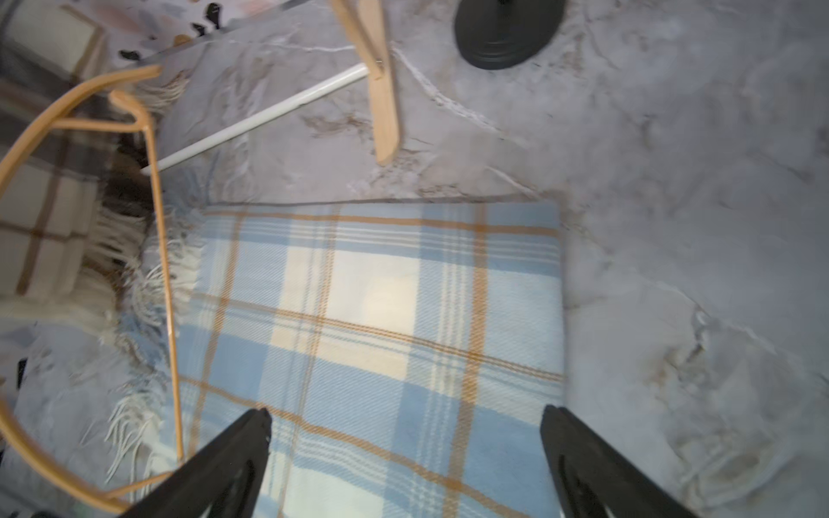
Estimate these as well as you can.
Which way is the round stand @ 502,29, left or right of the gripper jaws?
Right
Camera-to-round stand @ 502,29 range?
About 28.5cm
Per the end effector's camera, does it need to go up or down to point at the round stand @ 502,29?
Up
